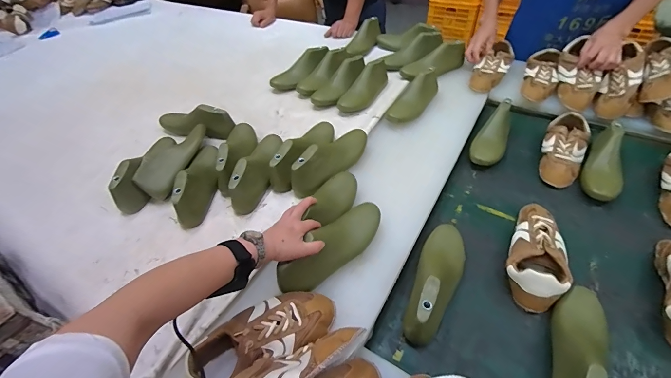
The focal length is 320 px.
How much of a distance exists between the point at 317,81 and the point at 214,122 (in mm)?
352

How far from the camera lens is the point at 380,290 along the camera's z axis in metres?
0.564

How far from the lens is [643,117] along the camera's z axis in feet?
2.755

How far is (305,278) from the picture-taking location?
553 mm

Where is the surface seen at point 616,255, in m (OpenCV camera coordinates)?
(0.553, 0.132, 0.623)

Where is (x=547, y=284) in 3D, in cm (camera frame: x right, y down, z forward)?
(35.8, 16.2, 53.6)

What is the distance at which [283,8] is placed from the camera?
2204 millimetres

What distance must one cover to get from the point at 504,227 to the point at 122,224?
843 mm

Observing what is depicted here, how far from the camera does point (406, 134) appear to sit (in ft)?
2.798

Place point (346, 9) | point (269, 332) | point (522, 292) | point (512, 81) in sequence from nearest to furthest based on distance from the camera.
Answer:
point (269, 332) → point (522, 292) → point (512, 81) → point (346, 9)

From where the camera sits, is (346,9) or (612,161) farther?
(346,9)

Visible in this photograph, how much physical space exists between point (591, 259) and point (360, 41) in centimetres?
100.4

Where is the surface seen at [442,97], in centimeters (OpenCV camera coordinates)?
(31.7, -27.2, 93.9)

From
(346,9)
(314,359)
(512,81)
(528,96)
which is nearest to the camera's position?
(314,359)

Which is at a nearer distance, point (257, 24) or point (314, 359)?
point (314, 359)

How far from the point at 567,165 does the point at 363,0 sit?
1.049 meters

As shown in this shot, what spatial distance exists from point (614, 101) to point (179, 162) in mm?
1122

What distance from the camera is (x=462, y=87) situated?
98.0 centimetres

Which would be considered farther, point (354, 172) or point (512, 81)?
point (512, 81)

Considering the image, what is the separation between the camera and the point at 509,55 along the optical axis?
3.382 feet

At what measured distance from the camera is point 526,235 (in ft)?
2.032

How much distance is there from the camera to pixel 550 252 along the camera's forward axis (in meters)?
0.575

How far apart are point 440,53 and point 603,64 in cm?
43.6
